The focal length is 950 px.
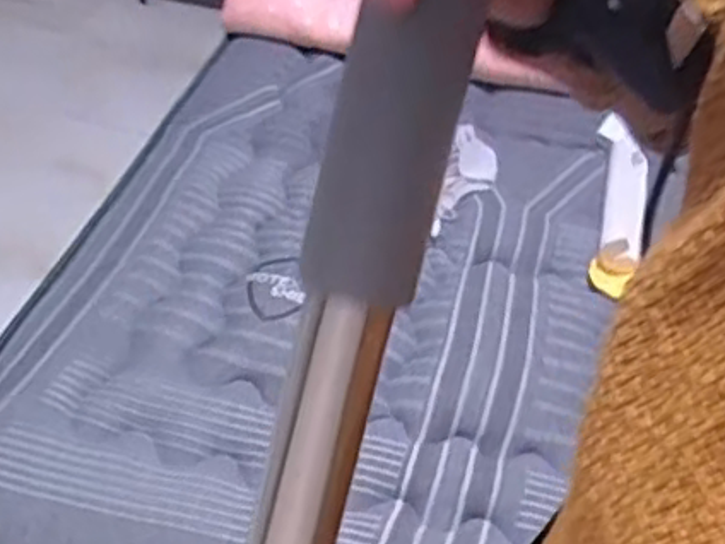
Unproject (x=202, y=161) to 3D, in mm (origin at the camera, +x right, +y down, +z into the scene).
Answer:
(-208, -144, 1244)

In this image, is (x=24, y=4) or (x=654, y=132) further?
(x=24, y=4)

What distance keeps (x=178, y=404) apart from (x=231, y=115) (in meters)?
0.480

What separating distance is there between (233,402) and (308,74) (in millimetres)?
579

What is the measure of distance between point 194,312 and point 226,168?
0.246 m

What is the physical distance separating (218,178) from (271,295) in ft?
0.718

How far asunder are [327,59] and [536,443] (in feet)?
2.350

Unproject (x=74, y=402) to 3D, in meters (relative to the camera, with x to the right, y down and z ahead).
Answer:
(-0.293, 0.133, 0.975)

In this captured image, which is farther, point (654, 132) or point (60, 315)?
point (60, 315)

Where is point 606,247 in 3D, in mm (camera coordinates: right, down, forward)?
(287, -29, 1124)

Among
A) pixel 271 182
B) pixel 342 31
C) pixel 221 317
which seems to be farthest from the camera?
pixel 342 31

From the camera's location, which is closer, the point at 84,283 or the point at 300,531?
the point at 300,531

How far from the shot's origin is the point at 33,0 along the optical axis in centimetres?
211.9

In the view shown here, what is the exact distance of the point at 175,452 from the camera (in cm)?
94.3

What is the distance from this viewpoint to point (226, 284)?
111.6 centimetres

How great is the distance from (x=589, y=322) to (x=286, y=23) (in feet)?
2.138

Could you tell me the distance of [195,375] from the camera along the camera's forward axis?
40.07 inches

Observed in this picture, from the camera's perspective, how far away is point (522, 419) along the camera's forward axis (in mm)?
978

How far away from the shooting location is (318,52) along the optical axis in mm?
1438

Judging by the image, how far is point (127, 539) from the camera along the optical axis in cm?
86.9

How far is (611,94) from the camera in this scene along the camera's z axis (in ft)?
1.262

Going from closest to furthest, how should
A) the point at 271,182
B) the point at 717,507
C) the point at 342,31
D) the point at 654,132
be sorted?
the point at 717,507, the point at 654,132, the point at 271,182, the point at 342,31

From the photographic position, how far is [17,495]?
898 millimetres
